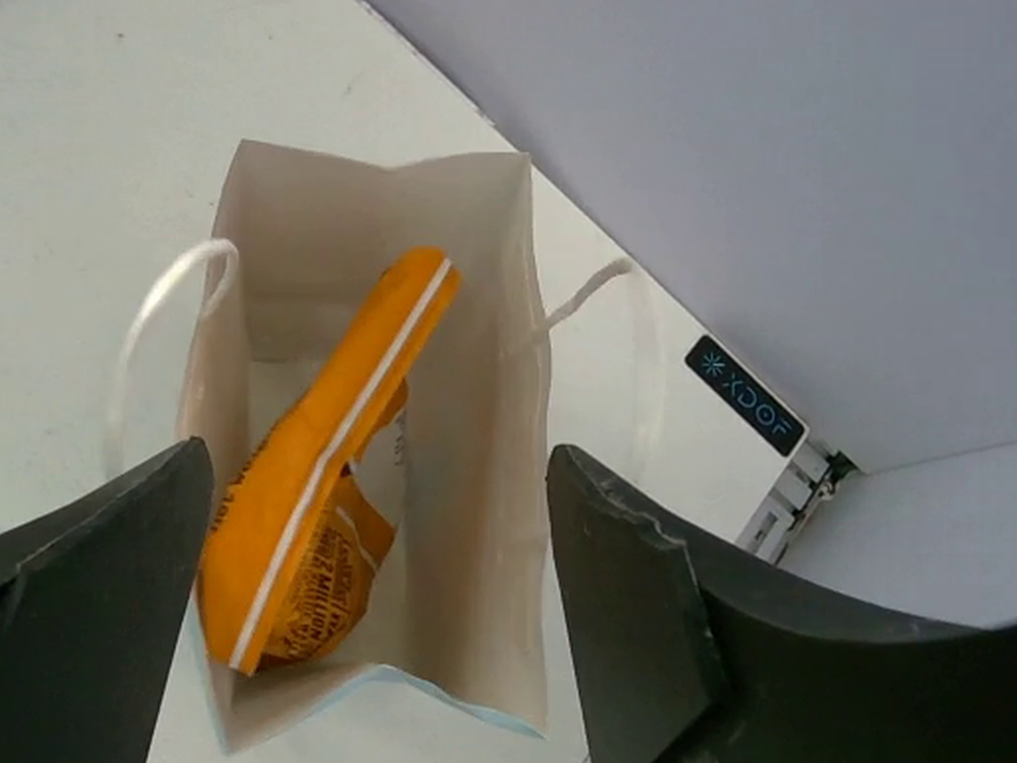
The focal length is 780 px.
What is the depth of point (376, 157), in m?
0.596
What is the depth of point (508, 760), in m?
0.492
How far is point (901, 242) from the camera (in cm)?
46.1
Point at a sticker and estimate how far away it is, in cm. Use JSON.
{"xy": [745, 394], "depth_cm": 60.9}
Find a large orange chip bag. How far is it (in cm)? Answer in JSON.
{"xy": [322, 505], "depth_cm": 25.9}
